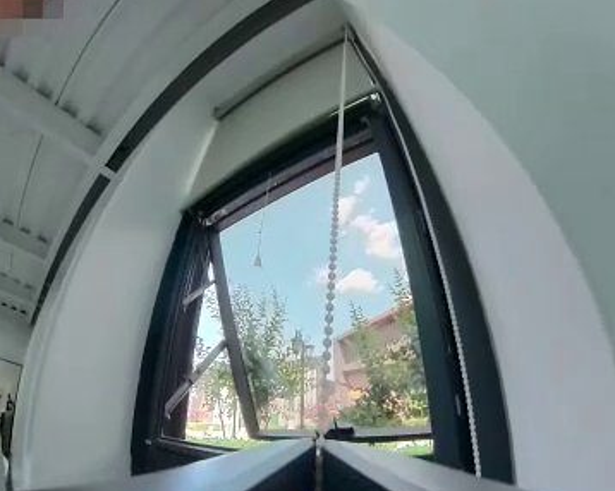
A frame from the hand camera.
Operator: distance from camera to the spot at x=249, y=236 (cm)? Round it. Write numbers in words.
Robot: Ninety centimetres.
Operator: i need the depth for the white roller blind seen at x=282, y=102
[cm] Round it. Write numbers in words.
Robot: Ninety-one centimetres.
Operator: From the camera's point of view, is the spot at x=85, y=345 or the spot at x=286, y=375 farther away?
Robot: The spot at x=286, y=375.
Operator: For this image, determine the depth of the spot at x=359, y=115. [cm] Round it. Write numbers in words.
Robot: Sixty-five centimetres.
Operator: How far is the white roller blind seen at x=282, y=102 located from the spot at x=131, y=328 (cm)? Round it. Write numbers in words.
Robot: Eighty-six centimetres.
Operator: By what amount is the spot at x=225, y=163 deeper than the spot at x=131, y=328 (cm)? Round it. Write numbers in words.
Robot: Twenty-eight centimetres.
